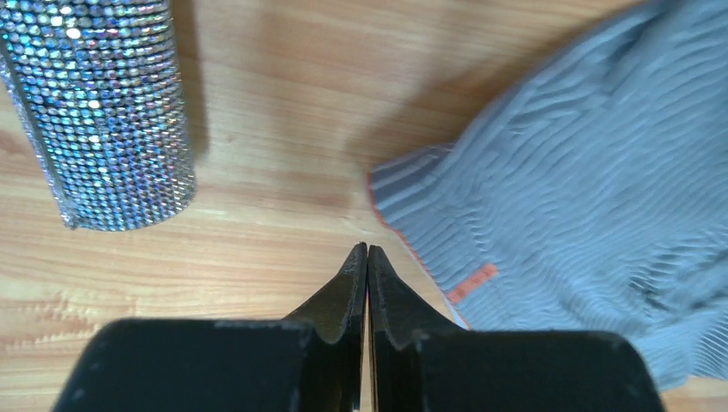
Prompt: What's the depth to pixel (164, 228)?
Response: 15.2 cm

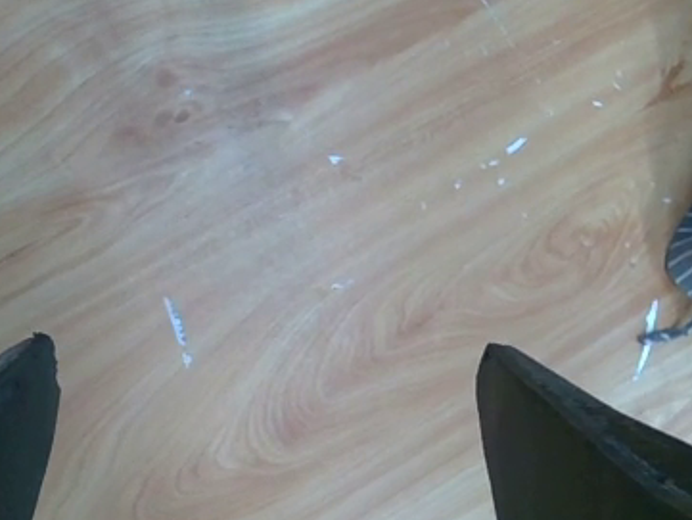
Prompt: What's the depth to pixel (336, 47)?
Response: 25.0 cm

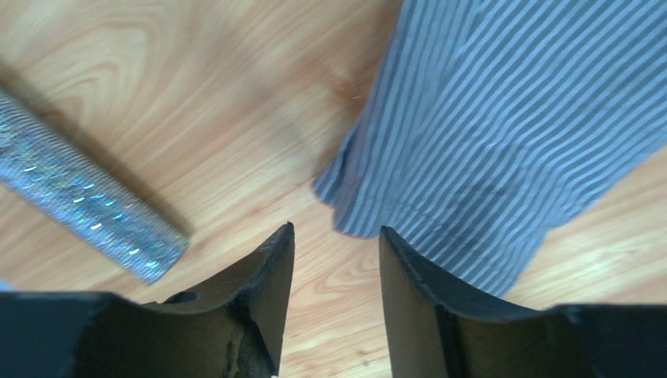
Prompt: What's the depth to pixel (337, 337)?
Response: 29.4 cm

